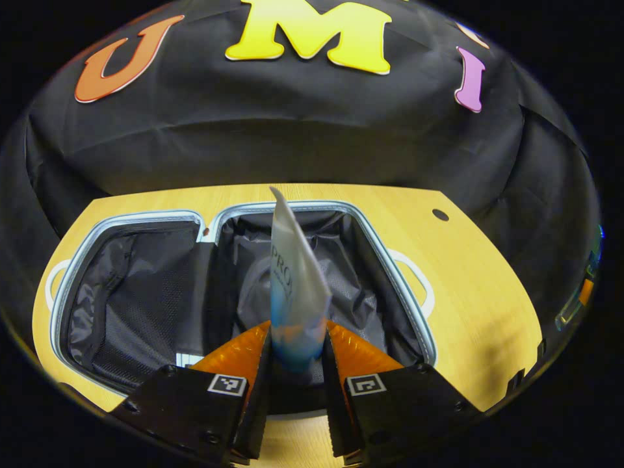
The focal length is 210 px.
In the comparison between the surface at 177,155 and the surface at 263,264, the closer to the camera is the surface at 263,264.
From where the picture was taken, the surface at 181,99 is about 11 inches away.
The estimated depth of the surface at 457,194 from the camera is 24 inches.
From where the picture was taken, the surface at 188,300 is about 7 inches away.
